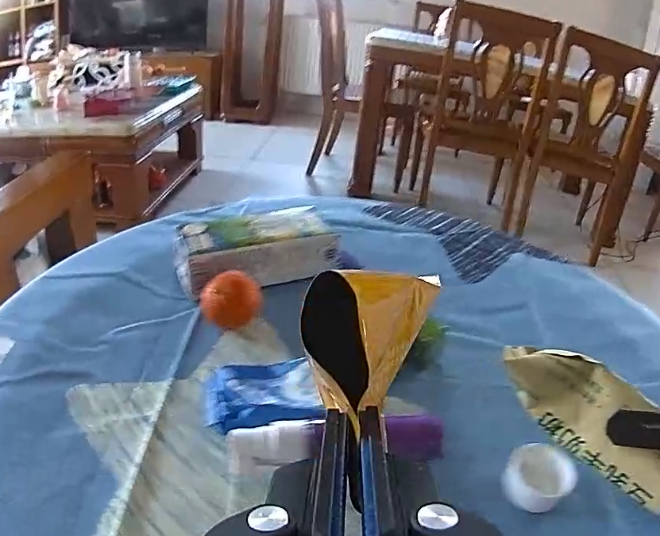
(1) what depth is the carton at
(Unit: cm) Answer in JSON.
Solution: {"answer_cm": 35.6}
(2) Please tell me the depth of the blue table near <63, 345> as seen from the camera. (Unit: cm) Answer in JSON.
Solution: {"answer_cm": 29.4}
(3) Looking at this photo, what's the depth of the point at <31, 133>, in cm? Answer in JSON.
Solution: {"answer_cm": 166.3}
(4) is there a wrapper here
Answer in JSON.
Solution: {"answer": true}
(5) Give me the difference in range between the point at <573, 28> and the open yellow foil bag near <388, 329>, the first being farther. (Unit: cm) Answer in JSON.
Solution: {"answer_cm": 140.0}
